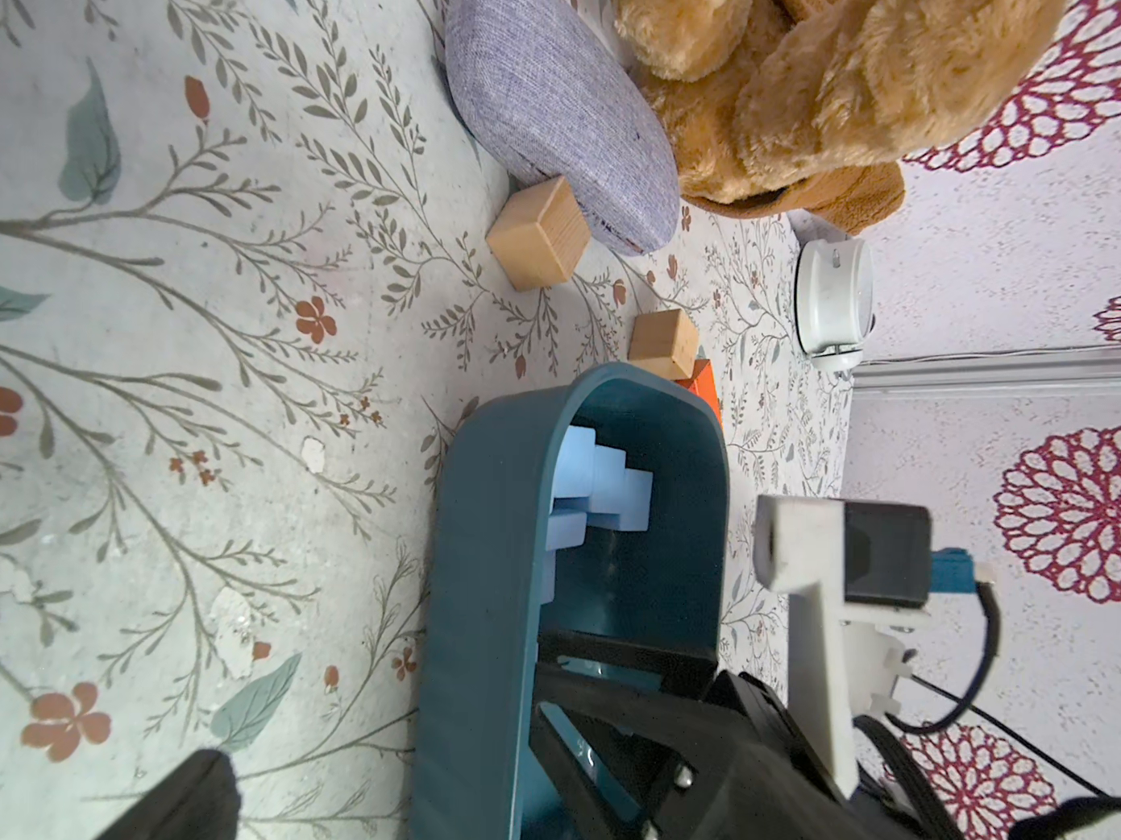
Prompt: i need the depth for the cube at 540,234
1) 18.7 inches 2) 39.8 inches 3) 8.8 inches
Response: 3

Prompt: How far back from the lens is the dark teal tray at 647,577?
1) 5.3 inches 2) 7.8 inches 3) 11.5 inches
Response: 3

Prompt: More than 1 inch wide: is that true of the cube at 540,234?
1) Yes 2) No
Response: 1

